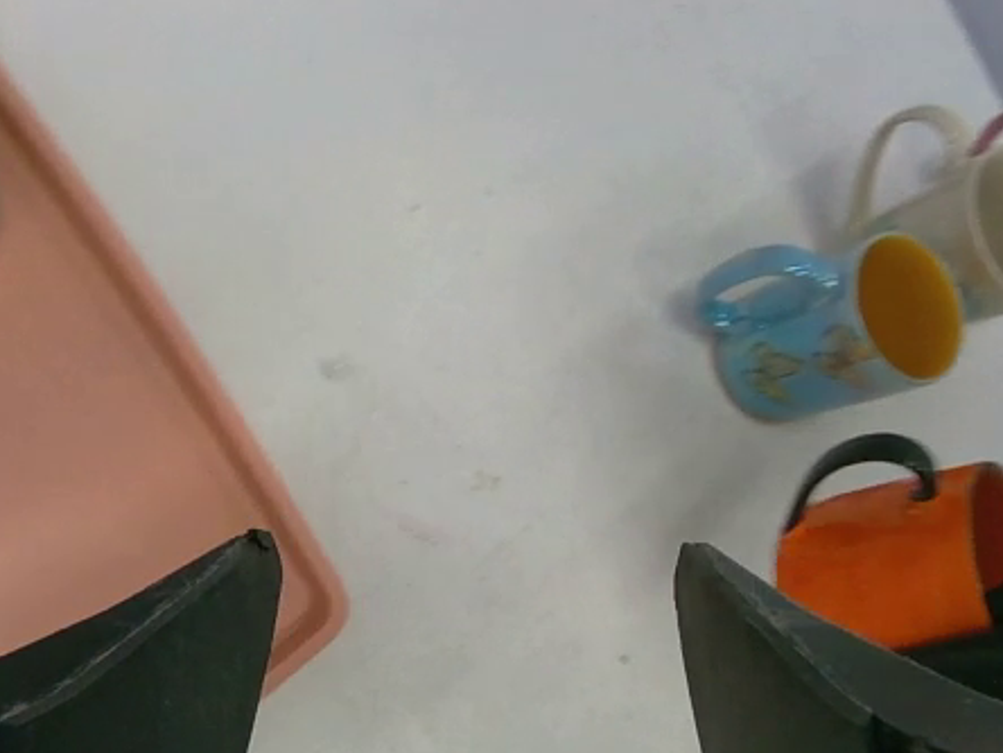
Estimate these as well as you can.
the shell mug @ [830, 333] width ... 9 cm.
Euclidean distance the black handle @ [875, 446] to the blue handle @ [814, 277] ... 16 cm.
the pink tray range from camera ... 37 cm.
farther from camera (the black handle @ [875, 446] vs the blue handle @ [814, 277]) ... The blue handle.
